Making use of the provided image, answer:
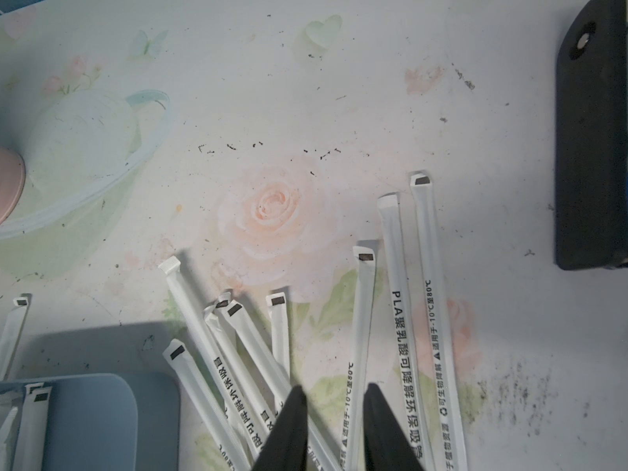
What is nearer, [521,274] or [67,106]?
[521,274]

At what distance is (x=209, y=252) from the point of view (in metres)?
0.23

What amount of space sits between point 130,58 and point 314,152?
0.26 meters

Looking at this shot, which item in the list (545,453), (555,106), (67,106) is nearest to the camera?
(545,453)

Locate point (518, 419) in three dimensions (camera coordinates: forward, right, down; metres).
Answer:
(0.146, 0.121, 0.101)

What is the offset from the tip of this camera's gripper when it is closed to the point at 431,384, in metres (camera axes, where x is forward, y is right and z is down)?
(0.068, 0.069, 0.034)

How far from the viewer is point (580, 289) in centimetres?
15.4

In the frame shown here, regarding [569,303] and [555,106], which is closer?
[569,303]

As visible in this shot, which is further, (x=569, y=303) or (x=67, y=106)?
(x=67, y=106)

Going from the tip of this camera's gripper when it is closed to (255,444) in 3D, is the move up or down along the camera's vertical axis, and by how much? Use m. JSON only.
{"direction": "down", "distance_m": 0.071}

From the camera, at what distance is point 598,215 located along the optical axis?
140mm

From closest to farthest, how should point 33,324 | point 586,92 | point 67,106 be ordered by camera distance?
point 586,92 < point 33,324 < point 67,106

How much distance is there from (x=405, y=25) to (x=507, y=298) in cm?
22.7

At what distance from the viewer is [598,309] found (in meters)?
0.15

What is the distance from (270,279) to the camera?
0.21m

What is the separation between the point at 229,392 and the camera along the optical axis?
0.18 metres

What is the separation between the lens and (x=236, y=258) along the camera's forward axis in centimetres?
22.0

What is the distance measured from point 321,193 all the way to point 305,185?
0.02 meters

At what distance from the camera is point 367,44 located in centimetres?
24.1

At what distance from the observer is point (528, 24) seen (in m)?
0.21

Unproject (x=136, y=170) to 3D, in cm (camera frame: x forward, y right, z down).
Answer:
(27.2, -17.4, -5.9)

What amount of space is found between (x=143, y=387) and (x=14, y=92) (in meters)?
0.40

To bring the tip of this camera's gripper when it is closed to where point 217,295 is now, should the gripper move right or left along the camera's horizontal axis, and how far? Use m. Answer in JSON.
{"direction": "left", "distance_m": 0.082}

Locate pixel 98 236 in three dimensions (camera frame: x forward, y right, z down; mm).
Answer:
(264, -205, 1)

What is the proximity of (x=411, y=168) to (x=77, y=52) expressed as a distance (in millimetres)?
417

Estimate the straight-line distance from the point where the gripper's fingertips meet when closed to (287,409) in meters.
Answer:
0.02

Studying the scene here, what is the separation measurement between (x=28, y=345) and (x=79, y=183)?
5.81 inches
